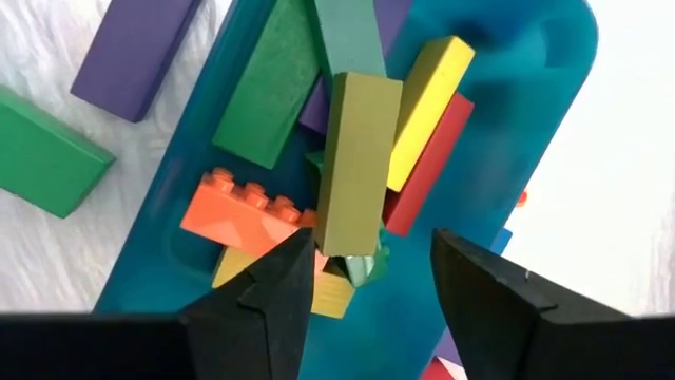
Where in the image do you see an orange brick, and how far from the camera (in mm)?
[245, 209], 138 mm

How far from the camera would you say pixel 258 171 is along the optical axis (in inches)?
6.72

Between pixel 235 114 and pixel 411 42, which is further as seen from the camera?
pixel 411 42

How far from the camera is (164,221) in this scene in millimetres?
157

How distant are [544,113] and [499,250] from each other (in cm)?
8.1

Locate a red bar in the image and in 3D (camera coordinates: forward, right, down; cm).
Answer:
(431, 168), at (17.0, 4.6, -1.1)

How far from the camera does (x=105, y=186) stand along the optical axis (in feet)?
0.504

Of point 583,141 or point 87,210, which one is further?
point 583,141

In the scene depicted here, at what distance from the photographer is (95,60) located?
5.13 inches

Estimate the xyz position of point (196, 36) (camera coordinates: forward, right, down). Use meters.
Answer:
(0.151, -0.063, -0.068)

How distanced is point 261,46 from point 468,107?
10.1 cm

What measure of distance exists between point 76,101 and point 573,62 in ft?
0.671

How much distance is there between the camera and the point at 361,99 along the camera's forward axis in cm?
12.9

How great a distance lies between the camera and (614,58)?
0.227 meters

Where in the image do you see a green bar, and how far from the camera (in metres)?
(272, 97), 0.149 metres

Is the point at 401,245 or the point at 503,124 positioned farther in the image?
the point at 401,245

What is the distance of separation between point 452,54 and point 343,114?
0.067 meters

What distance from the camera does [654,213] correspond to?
27.8 cm

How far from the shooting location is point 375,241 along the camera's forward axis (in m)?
0.146

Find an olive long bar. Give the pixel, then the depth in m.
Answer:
[359,173], 0.137 m

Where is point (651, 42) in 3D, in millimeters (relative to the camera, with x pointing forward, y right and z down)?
(233, 213, -101)

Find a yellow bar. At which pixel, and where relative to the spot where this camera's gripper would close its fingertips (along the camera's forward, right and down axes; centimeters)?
(428,97), offset (5.0, 3.1, -6.2)
